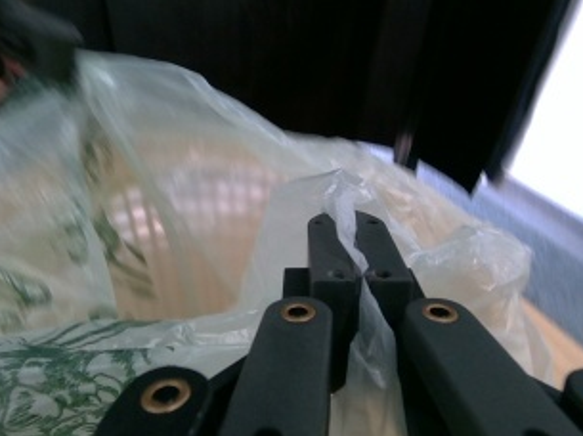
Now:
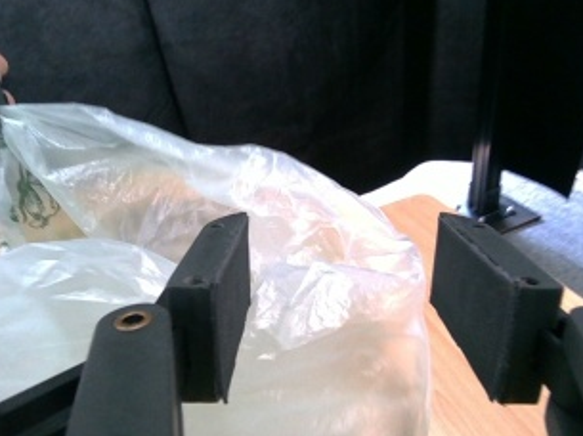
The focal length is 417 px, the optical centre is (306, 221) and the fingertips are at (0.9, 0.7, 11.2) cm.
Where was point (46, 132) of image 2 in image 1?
[138, 95]
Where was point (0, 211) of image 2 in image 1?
[70, 169]
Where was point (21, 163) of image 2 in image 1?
[97, 120]
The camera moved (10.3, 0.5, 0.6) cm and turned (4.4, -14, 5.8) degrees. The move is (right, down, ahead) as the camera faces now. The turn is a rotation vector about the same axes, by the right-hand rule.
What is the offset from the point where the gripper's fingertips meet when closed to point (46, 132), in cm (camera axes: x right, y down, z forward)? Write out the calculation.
Same point in image 1: (138, 95)
Lens distortion: small
Without the rotation = (138, 95) rotated by (-4.4, 14, -5.8) degrees = (241, 147)
Disparity in x = 241 - 46 = 195 px
Pixels from centre = 241 - 306 = -65 px
Depth = (focal length * move right - pixels from centre * move ahead) / disparity = (417 * 10.3 - (-65) * 0.6) / 195 = (4295.1 - (-39)) / 195 = 4334.1 / 195 = 22.2 cm
Right of the camera: about -14.0 cm
Down from the camera: about -4.8 cm
Offset = (right, down, depth) - fingertips = (-14.0, -4.8, 22.2) - (0.9, 0.7, 11.2) = (-14.9, -5.5, 11.0) cm
Between the fingers? no
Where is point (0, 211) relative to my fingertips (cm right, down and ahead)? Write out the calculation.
Same point in image 1: (70, 169)
Lens distortion: small
Without the rotation = (70, 169) rotated by (-4.4, 14, -5.8) degrees = (189, 222)
Disparity in x = 189 - 0 = 189 px
Pixels from centre = 189 - 306 = -117 px
Depth = (focal length * move right - pixels from centre * move ahead) / disparity = (417 * 10.3 - (-117) * 0.6) / 189 = (4295.1 - (-70.2)) / 189 = 4365.3 / 189 = 23.1 cm
Right of the camera: about -17.1 cm
Down from the camera: about -0.6 cm
Offset = (right, down, depth) - fingertips = (-17.1, -0.6, 23.1) - (0.9, 0.7, 11.2) = (-18.0, -1.3, 11.9) cm
Between the fingers? no
